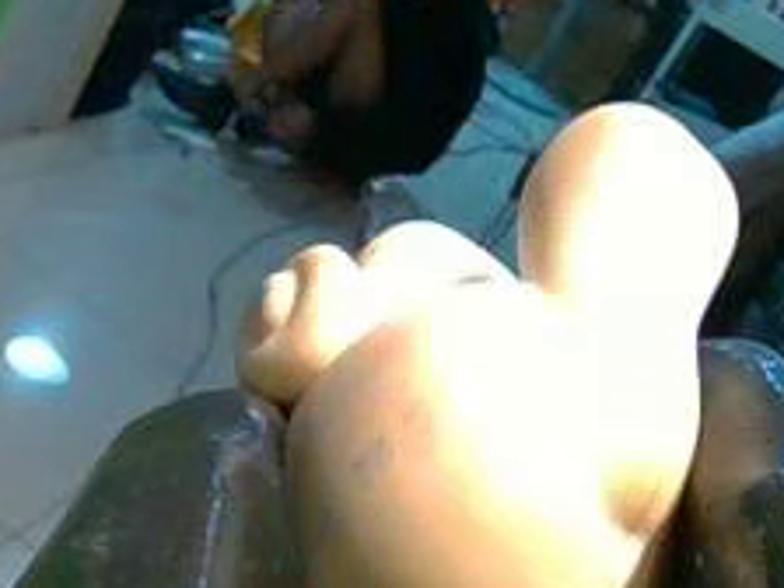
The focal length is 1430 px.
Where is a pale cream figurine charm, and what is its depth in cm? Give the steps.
Location: (495, 432)
Opposite edges: (276, 405), (685, 483)
Apparent size = √((685 - 276)² + (483 - 405)²) = 416 px
Actual size ≈ 2.5 cm
Depth = focal length · actual size / apparent size = 1430 · 2.5 / 416 = 8.6 cm
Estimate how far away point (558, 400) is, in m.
0.083
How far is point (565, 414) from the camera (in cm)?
8.3
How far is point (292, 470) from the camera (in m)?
0.085
